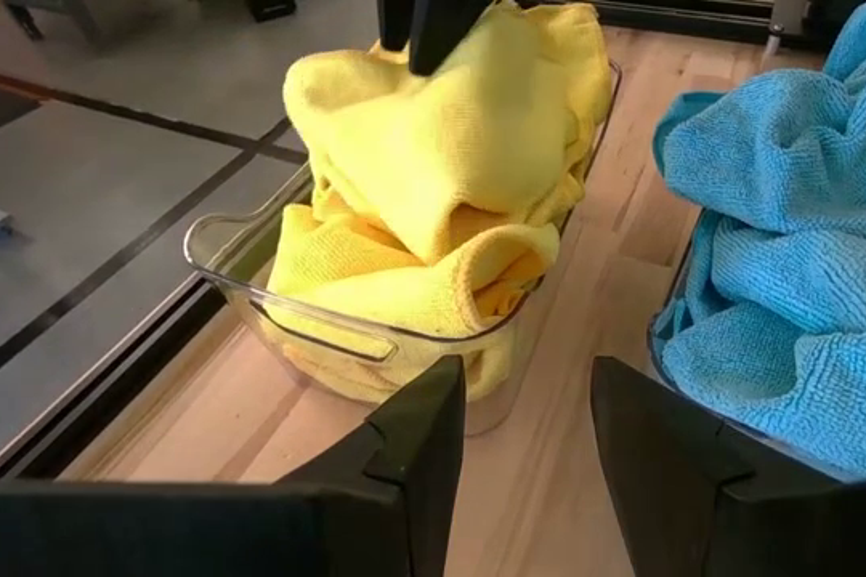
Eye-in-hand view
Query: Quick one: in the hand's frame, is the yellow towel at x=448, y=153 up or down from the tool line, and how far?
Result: The TCP, moving up or down in the gripper frame to center on the yellow towel at x=448, y=153, needs to go 1.4 inches up.
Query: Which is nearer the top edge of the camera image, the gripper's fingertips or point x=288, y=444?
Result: The gripper's fingertips are nearer the top of the camera image than point x=288, y=444.
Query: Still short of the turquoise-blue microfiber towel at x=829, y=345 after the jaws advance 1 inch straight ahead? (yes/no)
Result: yes
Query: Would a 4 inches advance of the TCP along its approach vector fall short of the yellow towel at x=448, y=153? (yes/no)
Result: yes
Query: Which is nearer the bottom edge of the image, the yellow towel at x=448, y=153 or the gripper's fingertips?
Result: The gripper's fingertips are nearer the bottom of the image than the yellow towel at x=448, y=153.
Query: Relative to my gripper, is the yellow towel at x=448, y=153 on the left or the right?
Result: The yellow towel at x=448, y=153 is positioned to the gripper's left.
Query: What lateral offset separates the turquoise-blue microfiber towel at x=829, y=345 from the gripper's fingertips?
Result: The lateral shift required before the jaws line up with the turquoise-blue microfiber towel at x=829, y=345 is 3.8 inches to the right.
